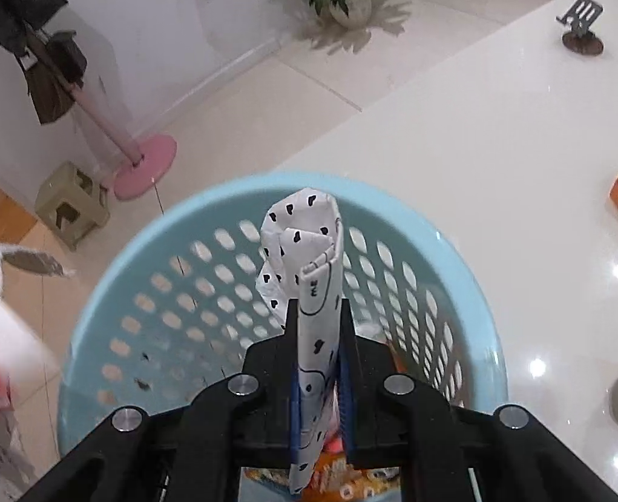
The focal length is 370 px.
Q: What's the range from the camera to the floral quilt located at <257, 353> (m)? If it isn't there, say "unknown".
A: unknown
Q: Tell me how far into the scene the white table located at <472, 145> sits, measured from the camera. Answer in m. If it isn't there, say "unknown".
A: 0.480m
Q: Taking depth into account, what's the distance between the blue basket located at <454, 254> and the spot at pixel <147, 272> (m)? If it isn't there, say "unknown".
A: 0.205m
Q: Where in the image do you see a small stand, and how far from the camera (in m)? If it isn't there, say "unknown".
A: <582, 25>, 0.447m
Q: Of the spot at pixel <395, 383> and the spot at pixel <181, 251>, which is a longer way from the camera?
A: The spot at pixel <181, 251>
